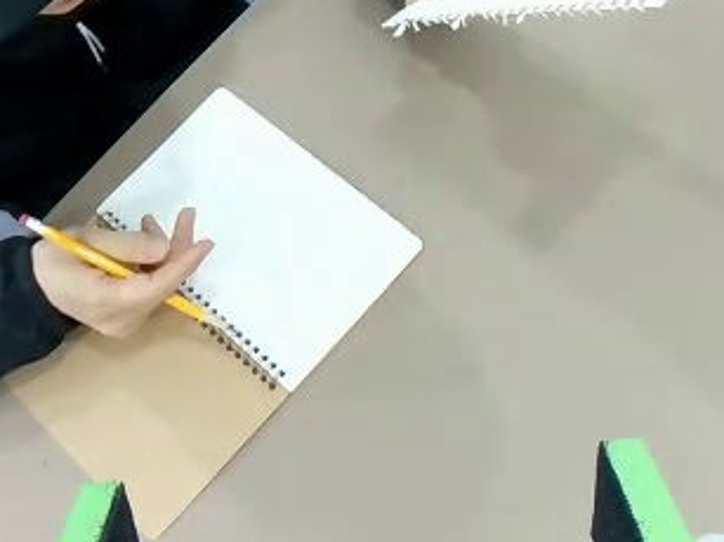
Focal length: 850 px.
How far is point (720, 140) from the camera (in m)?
0.579
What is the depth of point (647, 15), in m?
0.626
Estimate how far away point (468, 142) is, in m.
0.614
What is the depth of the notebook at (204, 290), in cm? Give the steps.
Physical size: about 27.8 cm
Endpoints: (62, 444), (322, 164)
Size in pixels = sqrt((322 - 62)^2 + (444 - 164)^2) = 382 px
Distance = focal length * physical size / size in pixels = 850 * 27.8 / 382 = 61.9 cm
